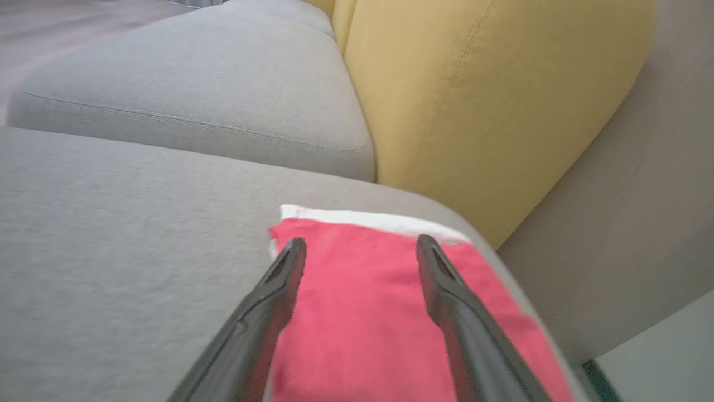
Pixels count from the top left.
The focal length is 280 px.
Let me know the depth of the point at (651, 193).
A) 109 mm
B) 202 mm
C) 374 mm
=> C) 374 mm
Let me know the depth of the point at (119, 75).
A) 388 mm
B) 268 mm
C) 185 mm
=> A) 388 mm
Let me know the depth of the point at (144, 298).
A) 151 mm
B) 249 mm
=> A) 151 mm
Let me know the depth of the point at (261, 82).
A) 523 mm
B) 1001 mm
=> A) 523 mm
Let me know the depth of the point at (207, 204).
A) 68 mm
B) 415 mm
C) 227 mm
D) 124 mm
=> C) 227 mm
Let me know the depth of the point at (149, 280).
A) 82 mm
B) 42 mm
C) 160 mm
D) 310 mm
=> C) 160 mm
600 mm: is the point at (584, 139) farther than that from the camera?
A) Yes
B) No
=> B) No
